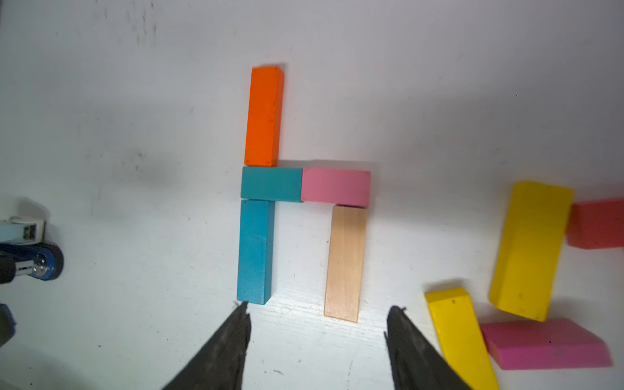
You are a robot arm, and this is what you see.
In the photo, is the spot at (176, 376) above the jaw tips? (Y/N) N.
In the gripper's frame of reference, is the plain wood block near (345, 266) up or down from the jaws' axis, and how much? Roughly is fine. Down by 5 centimeters.
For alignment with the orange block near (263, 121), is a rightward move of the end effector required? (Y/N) N.
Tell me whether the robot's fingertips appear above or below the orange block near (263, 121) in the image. Below.
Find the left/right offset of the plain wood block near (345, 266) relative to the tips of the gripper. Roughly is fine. Right by 2 centimeters.
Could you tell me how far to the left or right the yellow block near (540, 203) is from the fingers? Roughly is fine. Right by 16 centimeters.
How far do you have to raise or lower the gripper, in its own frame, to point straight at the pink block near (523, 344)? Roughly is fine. Down by 6 centimeters.
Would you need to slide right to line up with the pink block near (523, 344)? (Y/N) Y.
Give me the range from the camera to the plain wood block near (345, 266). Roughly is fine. Around 19 centimeters.
